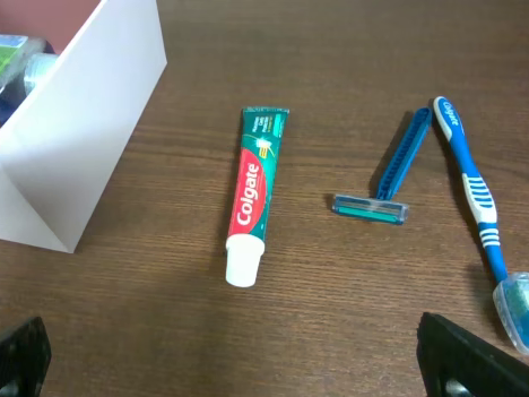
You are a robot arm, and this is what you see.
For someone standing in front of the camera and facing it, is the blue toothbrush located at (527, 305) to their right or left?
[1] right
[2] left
[2] left
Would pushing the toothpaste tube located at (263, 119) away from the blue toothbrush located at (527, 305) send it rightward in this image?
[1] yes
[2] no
[2] no
